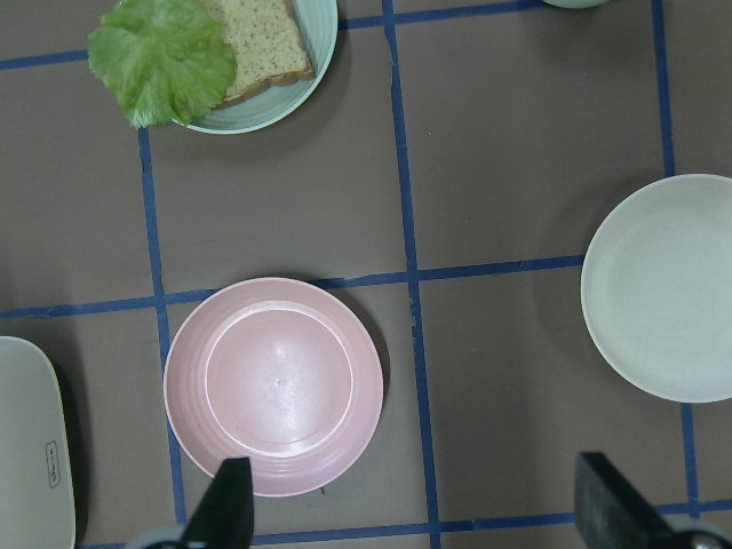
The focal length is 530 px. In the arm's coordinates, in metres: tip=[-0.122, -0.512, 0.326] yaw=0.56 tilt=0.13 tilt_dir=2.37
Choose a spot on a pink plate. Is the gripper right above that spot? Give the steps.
Pink plate: at (272, 368)
Spot straight below the gripper: (397, 341)
Gap right in the image ≈ -0.119 m
Gap up in the image ≈ -0.024 m
Image right, in the arm's axes = (cos(yaw), sin(yaw)) = (cos(0.56), sin(0.56)) = (0.847, 0.531)
Image up, in the arm's axes = (-sin(yaw), cos(yaw)) = (-0.531, 0.847)
Move = gap right × image right + gap up × image up = -0.119 × (0.847, 0.531) + (-0.024) × (-0.531, 0.847) = (-0.088, -0.084) m
New position = tip + move = (-0.122, -0.512) + (-0.088, -0.084) = (-0.210, -0.596) m
Distance to move = √((-0.088)² + (-0.084)²) = 0.122 m
Lined up (within 0.02 m)? 0.122 ≥ 0.02, so no
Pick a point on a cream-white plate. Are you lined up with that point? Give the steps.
Cream-white plate: at (657, 269)
Spot straight below the gripper: (397, 341)
Gap right in the image ≈ 0.238 m
Gap up in the image ≈ 0.063 m
Image right, in the arm's axes = (cos(yaw), sin(yaw)) = (cos(0.56), sin(0.56)) = (0.847, 0.531)
Image up, in the arm's axes = (-sin(yaw), cos(yaw)) = (-0.531, 0.847)
Move = gap right × image right + gap up × image up = 0.238 × (0.847, 0.531) + 0.063 × (-0.531, 0.847) = (0.168, 0.180) m
New position = tip + move = (-0.122, -0.512) + (0.168, 0.180) = (0.046, -0.332) m
Distance to move = √(0.168² + 0.180²) = 0.246 m
Lined up (within 0.02 m)? 0.246 ≥ 0.02, so no
